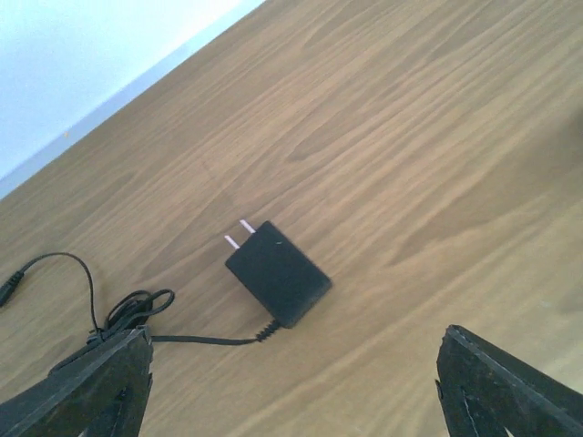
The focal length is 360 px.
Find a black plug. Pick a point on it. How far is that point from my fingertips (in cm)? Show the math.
Where the fingertips would meet: pixel (292, 350), depth ≈ 9.5 cm
Black plug: pixel (268, 264), depth ≈ 18.9 cm
Forward = object depth − fingertip depth = 18.9 − 9.5 = 9.4 cm
Right of the fingertips ≈ -1.2 cm
Down from the fingertips ≈ -1.2 cm
Total distance = √(forward² + right² + down²) = √(9.4² + (-1.2)² + (-1.2)²) = 9.6 cm
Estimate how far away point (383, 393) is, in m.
0.184
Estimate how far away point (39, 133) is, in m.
0.277
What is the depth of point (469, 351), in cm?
7.9
